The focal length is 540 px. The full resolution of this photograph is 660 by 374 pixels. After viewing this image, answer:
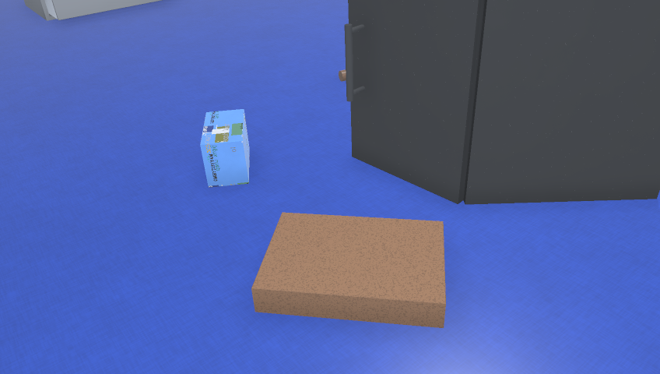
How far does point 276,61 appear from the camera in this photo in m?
1.373

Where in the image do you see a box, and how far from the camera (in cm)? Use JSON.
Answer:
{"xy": [226, 148], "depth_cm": 83.2}

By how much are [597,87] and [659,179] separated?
0.186m

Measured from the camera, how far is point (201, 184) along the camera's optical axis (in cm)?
87.6

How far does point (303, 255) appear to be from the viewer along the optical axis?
64.9 cm

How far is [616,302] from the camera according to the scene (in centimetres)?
61.4

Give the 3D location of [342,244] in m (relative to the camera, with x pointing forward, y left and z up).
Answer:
(0.665, -0.016, -0.071)

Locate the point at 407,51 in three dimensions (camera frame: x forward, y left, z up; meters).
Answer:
(0.744, -0.107, 0.187)

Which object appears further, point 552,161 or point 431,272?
point 552,161

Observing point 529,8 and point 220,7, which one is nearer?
point 529,8

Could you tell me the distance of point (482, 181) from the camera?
77.2 centimetres

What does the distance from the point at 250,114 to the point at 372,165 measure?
333 mm

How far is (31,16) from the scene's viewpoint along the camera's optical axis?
1.888 metres

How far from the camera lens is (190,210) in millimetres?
812

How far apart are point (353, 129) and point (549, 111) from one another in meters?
0.310

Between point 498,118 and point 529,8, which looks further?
point 498,118

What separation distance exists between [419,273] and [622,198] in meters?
0.376

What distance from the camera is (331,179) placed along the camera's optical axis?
2.854ft
